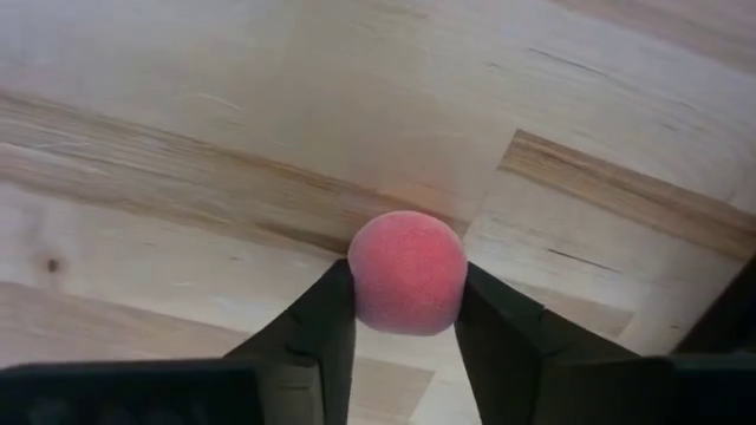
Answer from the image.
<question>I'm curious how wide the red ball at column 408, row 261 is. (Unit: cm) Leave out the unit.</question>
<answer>2.7</answer>
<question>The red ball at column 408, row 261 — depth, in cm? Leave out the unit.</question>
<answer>8.8</answer>
